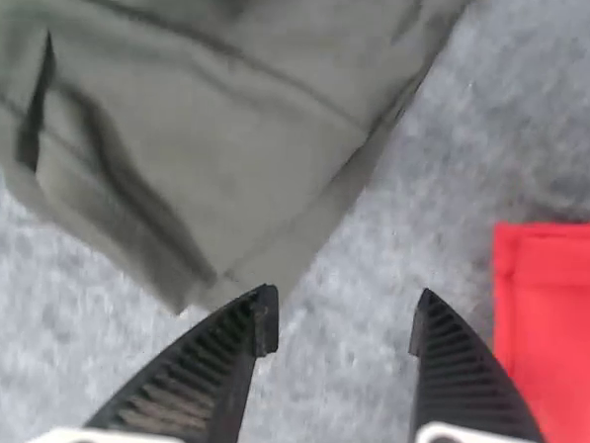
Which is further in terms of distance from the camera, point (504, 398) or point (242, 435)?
point (242, 435)

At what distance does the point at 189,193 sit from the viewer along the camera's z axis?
17.5 cm

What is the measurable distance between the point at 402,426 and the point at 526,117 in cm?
14.5

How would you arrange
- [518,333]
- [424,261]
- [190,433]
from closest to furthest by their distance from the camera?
[190,433] → [518,333] → [424,261]

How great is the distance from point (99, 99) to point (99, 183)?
0.031m

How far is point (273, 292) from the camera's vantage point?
130mm

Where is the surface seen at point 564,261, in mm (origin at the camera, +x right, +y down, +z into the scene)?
(87, 13, 141)

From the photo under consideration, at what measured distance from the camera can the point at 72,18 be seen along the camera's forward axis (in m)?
0.158

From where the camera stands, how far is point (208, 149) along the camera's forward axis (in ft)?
0.559

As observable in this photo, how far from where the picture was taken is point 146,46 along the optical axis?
16.0cm

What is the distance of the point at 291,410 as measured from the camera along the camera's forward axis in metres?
0.202

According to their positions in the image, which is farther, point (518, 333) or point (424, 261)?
point (424, 261)

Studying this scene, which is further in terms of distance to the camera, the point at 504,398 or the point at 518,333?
the point at 518,333

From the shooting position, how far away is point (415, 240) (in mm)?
181

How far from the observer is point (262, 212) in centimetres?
17.8

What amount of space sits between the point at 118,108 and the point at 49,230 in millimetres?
57

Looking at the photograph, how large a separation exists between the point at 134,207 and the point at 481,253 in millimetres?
141

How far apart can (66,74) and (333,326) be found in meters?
0.141

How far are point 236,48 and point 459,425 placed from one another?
0.450 feet

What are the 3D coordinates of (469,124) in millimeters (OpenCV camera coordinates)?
(67, -37, 168)

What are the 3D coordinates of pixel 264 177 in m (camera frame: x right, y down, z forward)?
(-0.012, -0.017, 0.174)

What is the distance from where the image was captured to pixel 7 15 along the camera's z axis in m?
0.158

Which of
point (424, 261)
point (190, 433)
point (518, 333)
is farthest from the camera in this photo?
point (424, 261)
